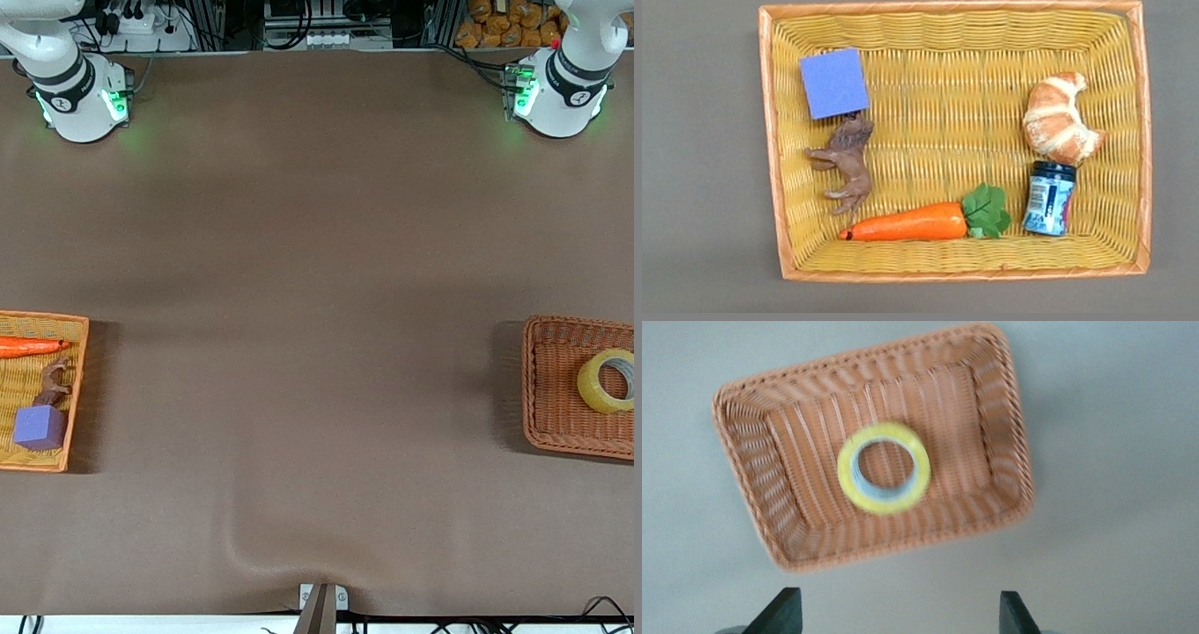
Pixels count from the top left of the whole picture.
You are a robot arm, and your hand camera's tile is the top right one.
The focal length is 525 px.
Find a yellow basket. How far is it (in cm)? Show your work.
Position in the image: (930, 60)
Opposite edges: (767, 145), (1151, 136)
Apparent size = √((1151 - 767)² + (145 - 136)²) = 384 px
True size ≈ 39.4 cm
Distance from the camera = focal length · true size / apparent size = 525 · 39.4 / 384 = 53.9 cm
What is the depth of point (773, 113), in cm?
52.6
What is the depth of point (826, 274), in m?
0.55
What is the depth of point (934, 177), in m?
0.60
